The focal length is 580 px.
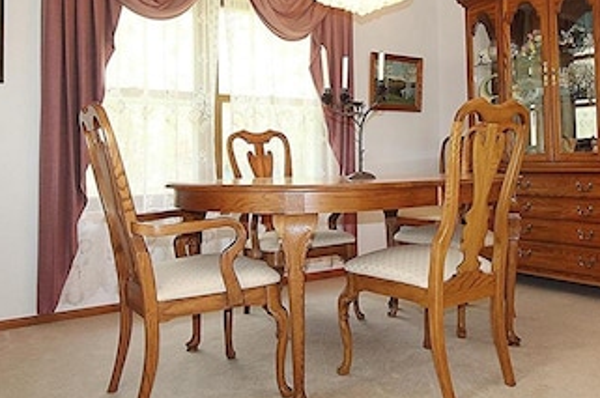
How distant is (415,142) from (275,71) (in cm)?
143

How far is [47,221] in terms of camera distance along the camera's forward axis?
308cm

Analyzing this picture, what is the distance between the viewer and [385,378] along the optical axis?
2231mm

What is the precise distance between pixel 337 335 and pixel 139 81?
1.83m

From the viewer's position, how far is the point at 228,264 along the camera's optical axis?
193cm

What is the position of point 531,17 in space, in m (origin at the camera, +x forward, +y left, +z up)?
(3.58, -1.50, 1.17)

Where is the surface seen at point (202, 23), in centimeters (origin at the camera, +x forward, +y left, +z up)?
(356, 61, 110)

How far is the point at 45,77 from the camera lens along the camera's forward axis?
9.96ft

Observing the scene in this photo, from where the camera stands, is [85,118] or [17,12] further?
[17,12]

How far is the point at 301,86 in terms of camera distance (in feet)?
13.0

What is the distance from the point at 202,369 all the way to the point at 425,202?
44.0 inches

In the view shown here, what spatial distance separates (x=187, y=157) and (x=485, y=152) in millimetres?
2096

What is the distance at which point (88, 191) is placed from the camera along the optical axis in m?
3.31

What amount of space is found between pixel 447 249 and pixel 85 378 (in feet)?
4.84

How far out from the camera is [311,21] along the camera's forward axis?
387cm

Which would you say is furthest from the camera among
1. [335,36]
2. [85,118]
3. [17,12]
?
[335,36]

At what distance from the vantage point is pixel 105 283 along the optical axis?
3.37m

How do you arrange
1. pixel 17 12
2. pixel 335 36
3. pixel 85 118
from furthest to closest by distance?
1. pixel 335 36
2. pixel 17 12
3. pixel 85 118

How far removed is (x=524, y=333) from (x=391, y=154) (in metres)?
2.04

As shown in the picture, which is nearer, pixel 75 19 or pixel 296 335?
pixel 296 335

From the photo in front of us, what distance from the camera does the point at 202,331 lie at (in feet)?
9.67

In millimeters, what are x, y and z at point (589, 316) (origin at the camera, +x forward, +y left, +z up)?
(3019, -1503, -601)

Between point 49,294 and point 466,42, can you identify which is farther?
point 466,42
